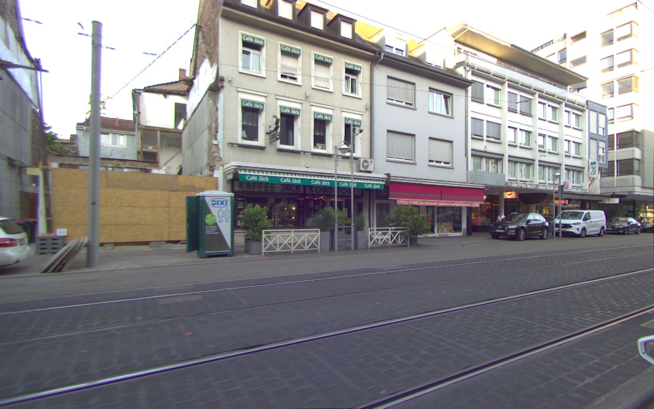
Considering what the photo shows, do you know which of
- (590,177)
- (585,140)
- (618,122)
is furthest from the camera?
(618,122)

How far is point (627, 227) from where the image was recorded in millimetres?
29170

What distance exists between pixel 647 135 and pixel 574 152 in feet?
58.6

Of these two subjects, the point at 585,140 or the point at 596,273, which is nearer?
the point at 596,273

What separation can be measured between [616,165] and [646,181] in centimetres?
453

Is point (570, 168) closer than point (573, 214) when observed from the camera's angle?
No

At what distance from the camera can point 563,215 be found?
80.5 ft

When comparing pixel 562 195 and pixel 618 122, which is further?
pixel 618 122

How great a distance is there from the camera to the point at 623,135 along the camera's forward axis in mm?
44942

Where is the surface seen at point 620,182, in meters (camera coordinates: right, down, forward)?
(35.73, -2.93, 41.16)

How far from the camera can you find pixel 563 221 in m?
24.3

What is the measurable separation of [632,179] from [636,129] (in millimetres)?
6182

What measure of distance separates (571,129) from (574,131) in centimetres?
63

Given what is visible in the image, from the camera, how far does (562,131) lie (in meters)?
32.4

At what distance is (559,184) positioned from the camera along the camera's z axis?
28.9 m

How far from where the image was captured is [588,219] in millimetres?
25041

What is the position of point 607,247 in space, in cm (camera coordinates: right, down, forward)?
(1104, 155, 1334)

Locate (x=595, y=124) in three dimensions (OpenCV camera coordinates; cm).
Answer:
(2784, -826, 3508)

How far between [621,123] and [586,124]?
12262 millimetres

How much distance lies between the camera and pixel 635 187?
135 ft

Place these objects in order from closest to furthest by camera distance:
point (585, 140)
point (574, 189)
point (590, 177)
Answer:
point (574, 189) < point (585, 140) < point (590, 177)

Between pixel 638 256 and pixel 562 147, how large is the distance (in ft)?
85.3

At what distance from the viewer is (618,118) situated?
41.6m
